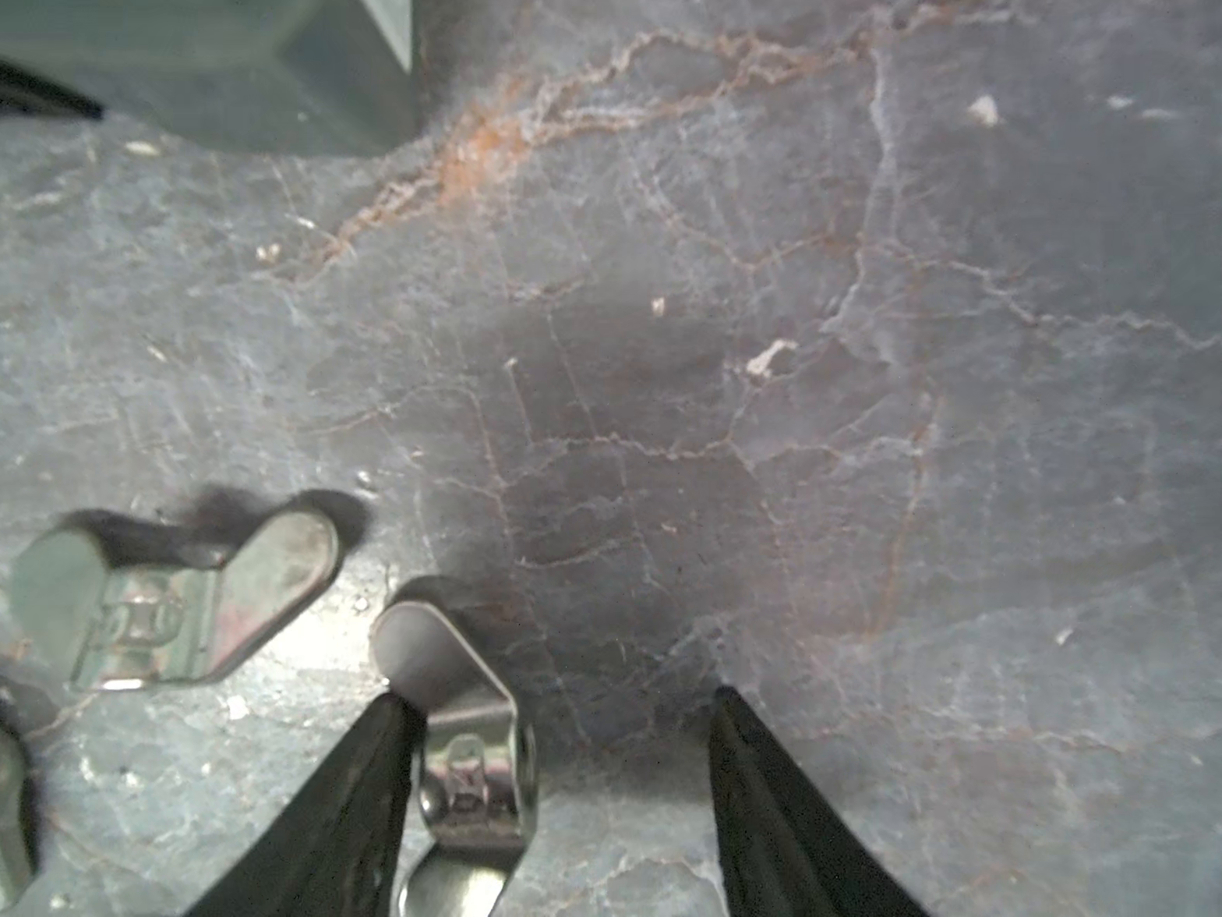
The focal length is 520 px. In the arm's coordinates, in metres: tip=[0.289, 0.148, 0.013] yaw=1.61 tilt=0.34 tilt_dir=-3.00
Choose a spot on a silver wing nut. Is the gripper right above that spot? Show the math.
Silver wing nut: pixel (471, 758)
Going straight down, the gripper lands at: (554, 714)
Offset right in the image ~ -0.014 m
Offset up in the image ~ -0.001 m
Image right, in the arm's axes = (cos(yaw), sin(yaw)) = (cos(1.61), sin(1.61)) = (-0.039, 0.999)
Image up, in the arm's axes = (-sin(yaw), cos(yaw)) = (-0.999, -0.039)
Move = offset right * image right + offset up * image up = -0.014 * (-0.039, 0.999) + (-0.001) * (-0.999, -0.039) = (0.002, -0.014) m
Target = tip + move = (0.289, 0.148) + (0.002, -0.014) = (0.291, 0.134) m
Length of the move = sqrt(0.002**2 + (-0.014)**2) = 0.014 m
Lined up (within 0.02 m)? 0.014 < 0.02, so yes
